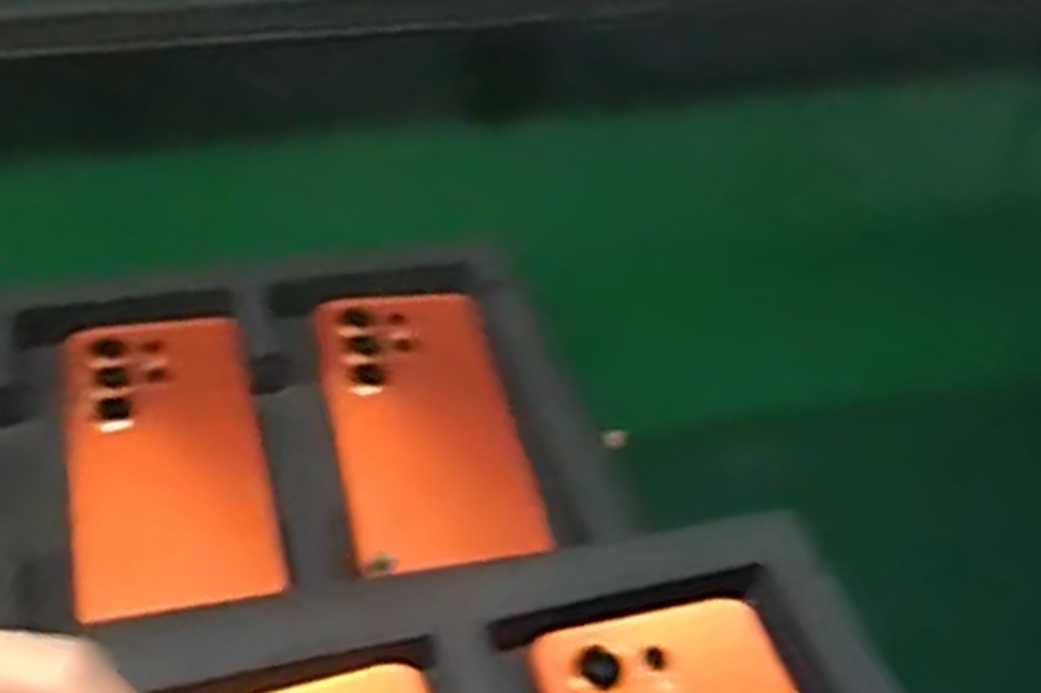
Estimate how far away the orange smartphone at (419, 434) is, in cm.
55.1
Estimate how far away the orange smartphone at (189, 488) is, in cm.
52.2
